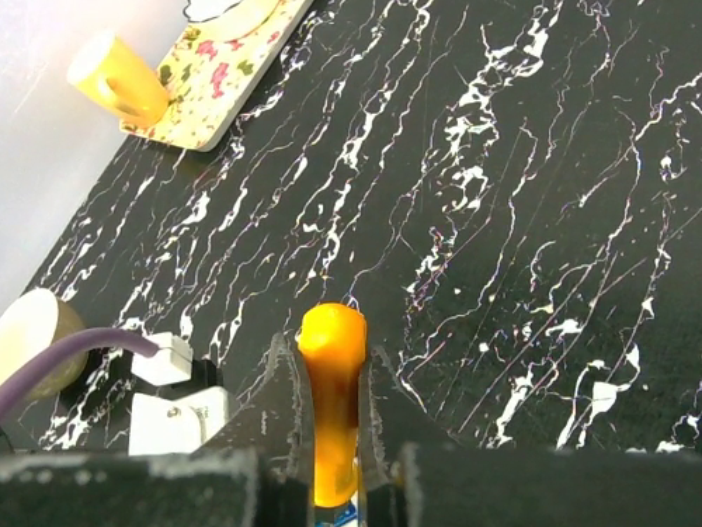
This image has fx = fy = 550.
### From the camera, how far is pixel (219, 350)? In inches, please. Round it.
The z-distance from the camera to pixel (219, 350) is 19 in.

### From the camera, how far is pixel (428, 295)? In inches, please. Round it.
The z-distance from the camera to pixel (428, 295) is 16 in.

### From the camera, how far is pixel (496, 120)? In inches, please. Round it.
The z-distance from the camera to pixel (496, 120) is 18 in.

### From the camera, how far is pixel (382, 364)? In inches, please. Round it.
The z-distance from the camera to pixel (382, 364) is 5 in.

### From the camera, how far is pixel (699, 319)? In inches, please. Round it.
The z-distance from the camera to pixel (699, 319) is 12 in.

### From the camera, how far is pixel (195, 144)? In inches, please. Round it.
The z-distance from the camera to pixel (195, 144) is 26 in.

